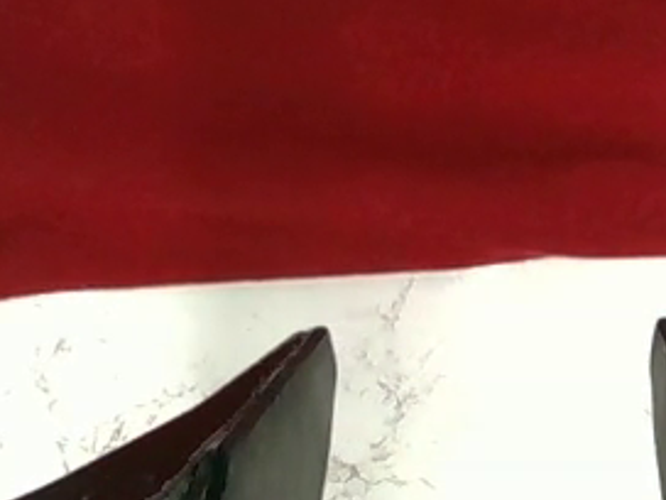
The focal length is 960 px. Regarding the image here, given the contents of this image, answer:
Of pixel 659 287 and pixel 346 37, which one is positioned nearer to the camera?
pixel 346 37

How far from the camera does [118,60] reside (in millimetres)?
222

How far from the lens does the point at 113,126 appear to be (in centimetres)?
22.7

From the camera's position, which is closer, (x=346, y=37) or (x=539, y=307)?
(x=346, y=37)

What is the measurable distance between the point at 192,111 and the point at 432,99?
0.056 m

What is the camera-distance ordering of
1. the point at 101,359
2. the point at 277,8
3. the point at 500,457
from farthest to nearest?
the point at 500,457, the point at 101,359, the point at 277,8

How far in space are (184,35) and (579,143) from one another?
10.0 cm

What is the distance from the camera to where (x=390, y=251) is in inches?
9.73

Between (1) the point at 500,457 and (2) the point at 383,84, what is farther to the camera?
(1) the point at 500,457

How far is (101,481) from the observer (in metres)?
0.094

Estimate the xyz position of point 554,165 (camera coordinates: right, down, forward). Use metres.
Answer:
(0.057, -0.022, 0.242)

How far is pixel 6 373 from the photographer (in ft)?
0.836

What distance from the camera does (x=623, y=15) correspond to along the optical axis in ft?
0.749

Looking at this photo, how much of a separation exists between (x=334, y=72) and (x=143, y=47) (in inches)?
1.68

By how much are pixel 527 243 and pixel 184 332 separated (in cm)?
9.1

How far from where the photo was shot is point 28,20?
215mm

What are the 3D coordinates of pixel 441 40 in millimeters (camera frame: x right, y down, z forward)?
(26, -50, 228)

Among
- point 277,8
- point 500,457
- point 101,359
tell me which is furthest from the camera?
point 500,457

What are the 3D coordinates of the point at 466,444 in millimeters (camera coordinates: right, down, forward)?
(40, 58, 284)

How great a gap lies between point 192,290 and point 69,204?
1.50 inches

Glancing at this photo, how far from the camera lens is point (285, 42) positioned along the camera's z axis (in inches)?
8.87

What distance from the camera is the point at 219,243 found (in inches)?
9.50

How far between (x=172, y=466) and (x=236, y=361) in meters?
0.167
